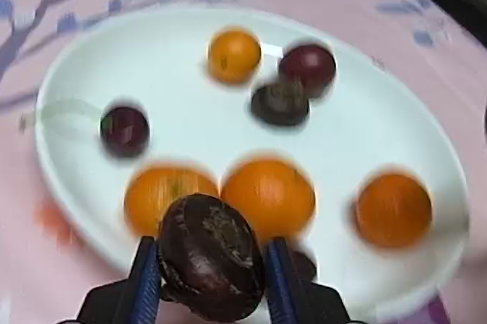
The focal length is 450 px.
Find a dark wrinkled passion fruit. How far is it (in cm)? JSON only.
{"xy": [211, 264], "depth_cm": 10.6}
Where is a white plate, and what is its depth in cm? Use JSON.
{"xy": [147, 58], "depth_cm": 29.6}
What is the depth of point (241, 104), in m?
0.294
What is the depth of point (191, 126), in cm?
26.9
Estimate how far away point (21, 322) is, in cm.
16.3
